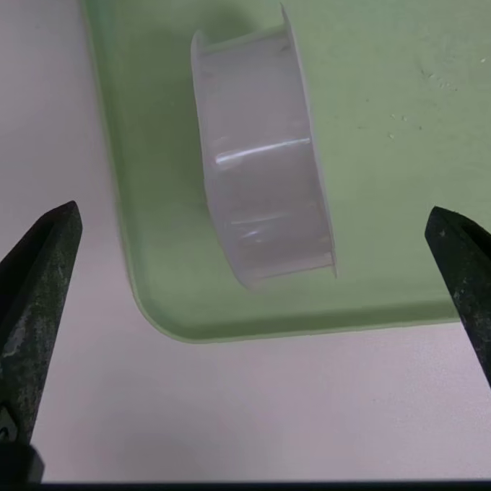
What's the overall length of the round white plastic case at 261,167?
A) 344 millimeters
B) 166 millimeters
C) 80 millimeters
C
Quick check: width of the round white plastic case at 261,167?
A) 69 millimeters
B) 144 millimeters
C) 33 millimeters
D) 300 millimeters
C
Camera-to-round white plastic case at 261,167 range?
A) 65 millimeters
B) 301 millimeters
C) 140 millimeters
C
